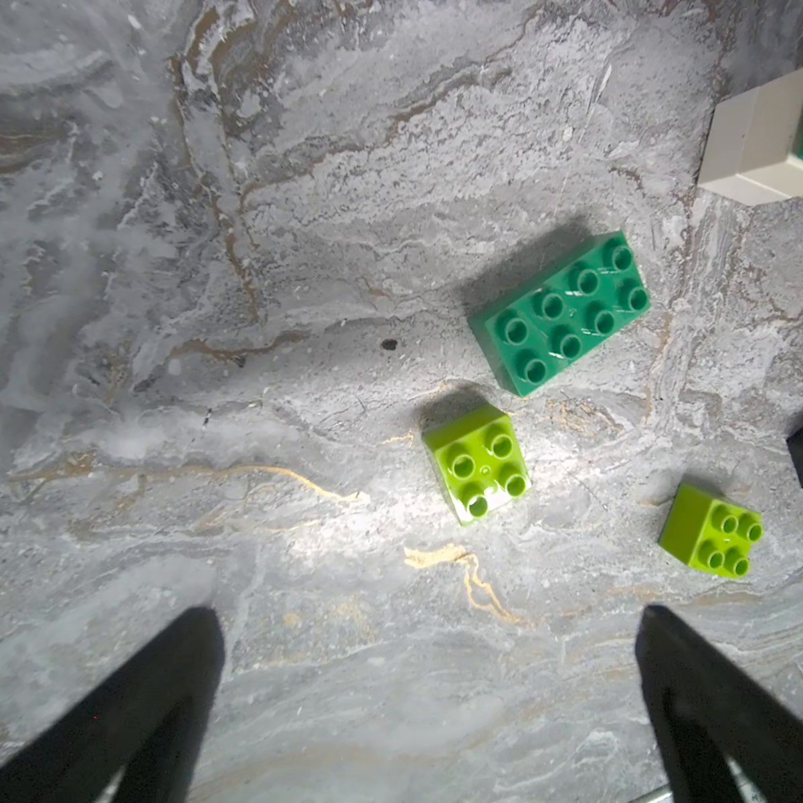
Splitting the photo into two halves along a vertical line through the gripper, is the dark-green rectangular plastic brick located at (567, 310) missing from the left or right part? left
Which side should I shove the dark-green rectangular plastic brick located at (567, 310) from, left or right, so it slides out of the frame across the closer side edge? left
